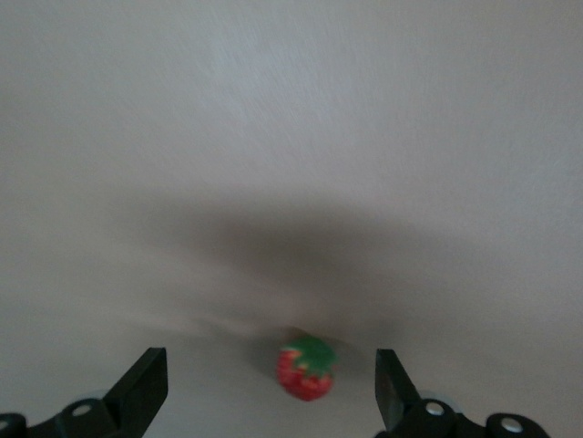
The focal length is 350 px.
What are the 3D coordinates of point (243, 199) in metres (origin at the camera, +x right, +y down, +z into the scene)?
(-0.026, -0.012, 0.183)

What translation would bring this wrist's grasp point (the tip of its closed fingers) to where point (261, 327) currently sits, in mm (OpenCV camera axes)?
(-8, -4, 32)

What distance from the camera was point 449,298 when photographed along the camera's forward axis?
0.194m

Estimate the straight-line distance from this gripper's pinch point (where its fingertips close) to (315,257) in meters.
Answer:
0.055

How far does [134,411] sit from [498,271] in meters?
0.186

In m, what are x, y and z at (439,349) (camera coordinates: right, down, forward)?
(0.083, 0.072, 0.200)

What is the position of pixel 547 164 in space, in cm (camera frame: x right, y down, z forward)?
(13.2, -3.0, 18.2)

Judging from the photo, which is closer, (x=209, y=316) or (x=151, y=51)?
(x=151, y=51)

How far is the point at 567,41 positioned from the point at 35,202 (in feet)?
0.916

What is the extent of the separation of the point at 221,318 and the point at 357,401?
3.67 inches

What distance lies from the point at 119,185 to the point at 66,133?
36mm

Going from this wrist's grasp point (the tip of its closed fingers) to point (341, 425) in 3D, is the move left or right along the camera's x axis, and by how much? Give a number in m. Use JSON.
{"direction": "right", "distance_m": 0.038}

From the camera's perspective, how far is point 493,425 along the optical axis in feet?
0.316

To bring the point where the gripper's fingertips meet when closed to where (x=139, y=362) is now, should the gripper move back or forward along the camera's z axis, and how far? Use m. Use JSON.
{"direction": "back", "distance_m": 0.030}

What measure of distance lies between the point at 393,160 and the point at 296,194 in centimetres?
5.3

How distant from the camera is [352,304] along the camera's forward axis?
0.194 m

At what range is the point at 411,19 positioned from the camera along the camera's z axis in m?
0.168

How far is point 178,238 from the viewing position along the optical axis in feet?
0.612

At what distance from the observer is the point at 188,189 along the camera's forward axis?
18.2 cm

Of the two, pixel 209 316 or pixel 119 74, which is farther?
pixel 209 316

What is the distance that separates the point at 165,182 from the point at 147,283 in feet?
0.185

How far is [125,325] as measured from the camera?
195 millimetres

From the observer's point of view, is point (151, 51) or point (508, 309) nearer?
point (151, 51)

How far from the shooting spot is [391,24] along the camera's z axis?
0.169 metres

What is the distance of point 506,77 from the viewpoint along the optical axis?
174mm
